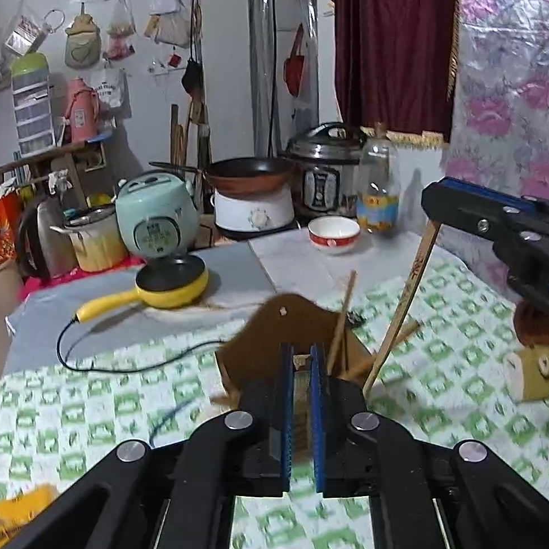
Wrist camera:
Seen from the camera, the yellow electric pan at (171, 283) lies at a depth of 63.8cm.
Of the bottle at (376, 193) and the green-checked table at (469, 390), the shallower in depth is the green-checked table.
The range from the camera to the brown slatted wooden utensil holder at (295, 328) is 34.7cm.
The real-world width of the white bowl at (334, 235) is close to 11.4cm.
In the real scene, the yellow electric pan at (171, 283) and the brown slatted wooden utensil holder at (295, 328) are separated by 38.2cm, point to point.
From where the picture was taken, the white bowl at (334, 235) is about 78.9cm away.
